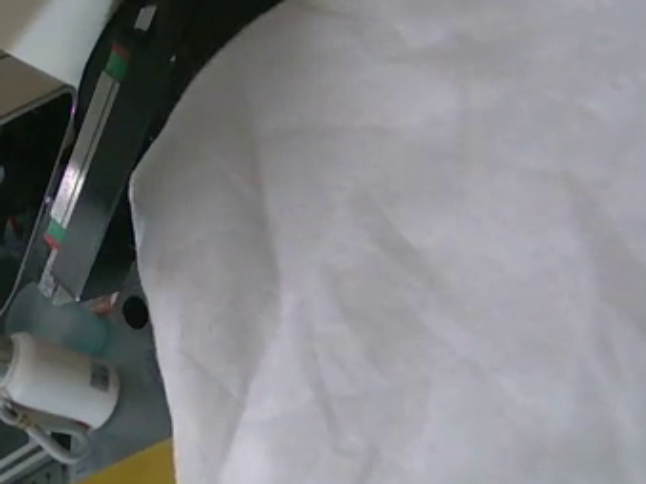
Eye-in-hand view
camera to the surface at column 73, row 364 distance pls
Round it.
31 in
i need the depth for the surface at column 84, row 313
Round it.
35 in
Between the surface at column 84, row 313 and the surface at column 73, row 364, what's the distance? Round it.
4 in
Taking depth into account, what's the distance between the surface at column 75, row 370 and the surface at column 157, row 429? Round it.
4 in
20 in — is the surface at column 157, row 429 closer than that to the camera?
no
